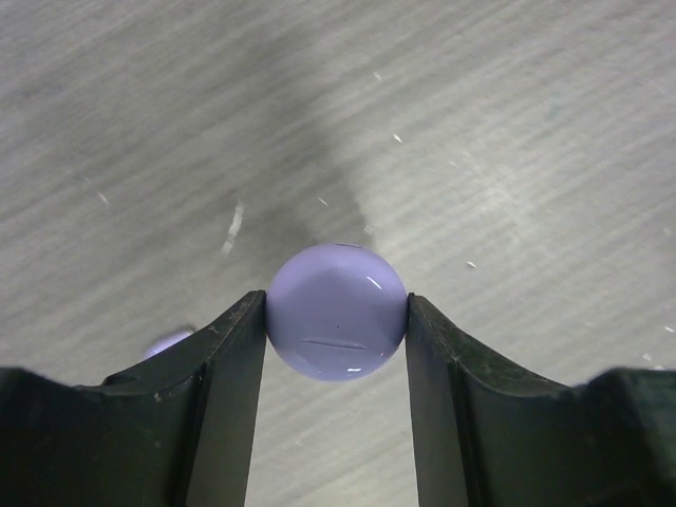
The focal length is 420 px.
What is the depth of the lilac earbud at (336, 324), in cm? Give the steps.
True span ~ 4.4 cm
Endpoints: (336, 244), (336, 380)
Span in pixels = 380 - 244 = 136 px
Depth = focal length * true span / span in pixels = 420 * 4.4 / 136 = 13.6 cm
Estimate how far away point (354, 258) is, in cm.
12.9
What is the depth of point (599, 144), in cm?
19.0
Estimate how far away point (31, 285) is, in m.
0.181
